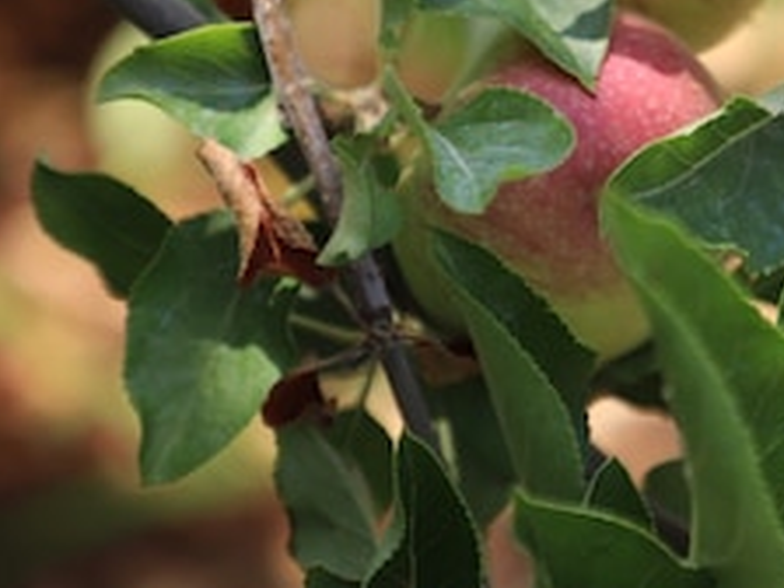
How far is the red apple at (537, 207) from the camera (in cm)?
85.2
